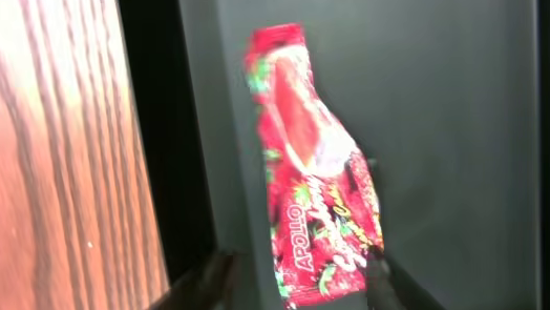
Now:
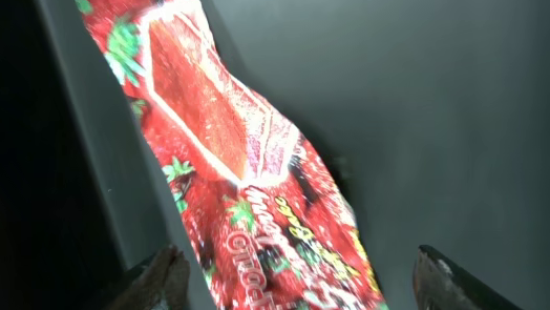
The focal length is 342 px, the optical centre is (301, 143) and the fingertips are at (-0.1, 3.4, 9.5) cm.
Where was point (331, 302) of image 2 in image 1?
[352, 265]
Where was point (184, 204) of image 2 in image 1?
[271, 177]
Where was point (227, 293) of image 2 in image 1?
[281, 247]
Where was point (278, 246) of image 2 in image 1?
[322, 220]
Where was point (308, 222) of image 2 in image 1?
[348, 204]
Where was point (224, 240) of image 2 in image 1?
[286, 208]
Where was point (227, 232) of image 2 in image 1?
[289, 203]
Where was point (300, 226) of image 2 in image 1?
[342, 206]
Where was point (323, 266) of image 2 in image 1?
[352, 238]
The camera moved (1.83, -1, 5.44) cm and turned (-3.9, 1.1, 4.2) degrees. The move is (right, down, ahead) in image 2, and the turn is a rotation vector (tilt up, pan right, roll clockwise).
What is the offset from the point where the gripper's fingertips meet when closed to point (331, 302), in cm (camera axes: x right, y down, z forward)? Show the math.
Match in image 1: (352, 265)
Lens distortion: small
Without the rotation = (352, 265) rotated by (3.9, -1.1, -4.2) degrees = (352, 235)
Parallax in y = 235 − 302 = -67 px
Pixels from centre = 235 − 143 = 92 px
Depth = (focal length × move down − pixels from centre × move ahead) / parallax = (342 × (-1) − 92 × 5.44) / (-67) = (-342 − 500.48) / (-67) = -842.48 / (-67) = 12.6 cm
Right of the camera = (x − centre x) × depth / focal length = (331 − 301) × 12.6 / 342 = 1.1 cm
Down from the camera = (y − centre y) × depth / focal length = (302 − 143) × 12.6 / 342 = 5.9 cm
Offset = (right, down, depth) − fingertips = (1.1, 5.9, 12.6) − (-0.1, 3.4, 9.5) = (1.2, 2.5, 3.1) cm
Would the fingertips close on that exact spot? no
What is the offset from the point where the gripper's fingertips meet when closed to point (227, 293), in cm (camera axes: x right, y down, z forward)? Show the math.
Match in image 1: (281, 247)
Lens distortion: small
Without the rotation = (281, 247) rotated by (3.9, -1.1, -4.2) degrees = (282, 224)
Parallax in y = 224 − 293 = -69 px
Pixels from centre = 224 − 143 = 81 px
Depth = (focal length × move down − pixels from centre × move ahead) / parallax = (342 × (-1) − 81 × 5.44) / (-69) = (-342 − 440.64) / (-69) = -782.64 / (-69) = 11.3 cm
Right of the camera = (x − centre x) × depth / focal length = (227 − 301) × 11.3 / 342 = -2.4 cm
Down from the camera = (y − centre y) × depth / focal length = (293 − 143) × 11.3 / 342 = 5.0 cm
Offset = (right, down, depth) − fingertips = (-2.4, 5.0, 11.3) − (-0.1, 3.4, 9.5) = (-2.3, 1.6, 1.8) cm
Would the fingertips close on that exact spot? no
